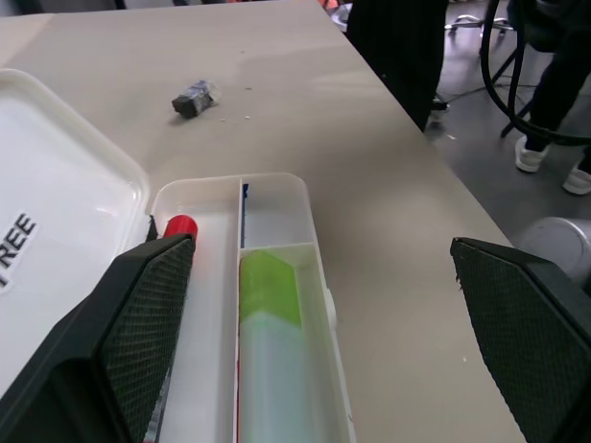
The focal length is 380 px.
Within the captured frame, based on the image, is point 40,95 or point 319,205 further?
point 319,205

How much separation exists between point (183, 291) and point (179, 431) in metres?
0.072

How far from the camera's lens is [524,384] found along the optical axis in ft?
0.232

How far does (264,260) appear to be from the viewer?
193 millimetres

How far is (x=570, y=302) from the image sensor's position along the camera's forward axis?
65 mm

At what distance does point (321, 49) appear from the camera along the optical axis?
45.4 centimetres

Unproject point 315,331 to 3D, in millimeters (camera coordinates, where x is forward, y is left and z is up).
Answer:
(167, -9, -49)

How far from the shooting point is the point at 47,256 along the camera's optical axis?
145 mm

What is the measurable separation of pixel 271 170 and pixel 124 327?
208 millimetres

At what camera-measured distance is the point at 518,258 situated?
0.079 meters

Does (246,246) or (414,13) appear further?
(414,13)

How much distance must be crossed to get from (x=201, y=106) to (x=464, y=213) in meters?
0.232

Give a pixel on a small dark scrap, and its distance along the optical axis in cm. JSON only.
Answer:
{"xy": [192, 97], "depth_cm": 31.9}

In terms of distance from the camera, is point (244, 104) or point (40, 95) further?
point (244, 104)

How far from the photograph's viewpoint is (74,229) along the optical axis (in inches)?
6.40

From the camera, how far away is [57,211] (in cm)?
16.0

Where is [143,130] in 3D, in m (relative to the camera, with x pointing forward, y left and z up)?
(0.314, 0.126, 0.075)

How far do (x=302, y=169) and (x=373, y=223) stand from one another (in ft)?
0.231
